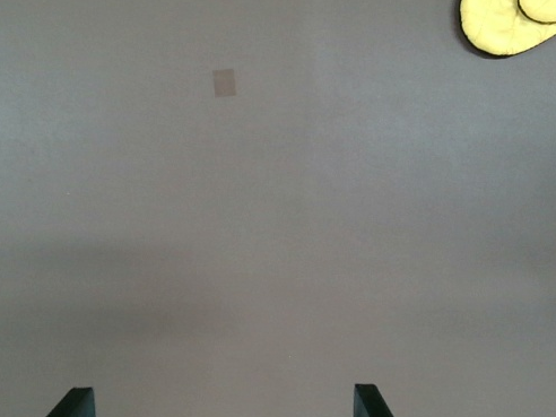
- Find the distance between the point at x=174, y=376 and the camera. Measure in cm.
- 52.0 cm
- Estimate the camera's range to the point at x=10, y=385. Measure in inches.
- 20.1 in
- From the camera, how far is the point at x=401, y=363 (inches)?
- 21.0 in
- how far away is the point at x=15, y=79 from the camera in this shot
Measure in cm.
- 48.5 cm
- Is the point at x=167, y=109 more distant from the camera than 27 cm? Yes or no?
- yes
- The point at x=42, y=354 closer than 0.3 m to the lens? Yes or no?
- no
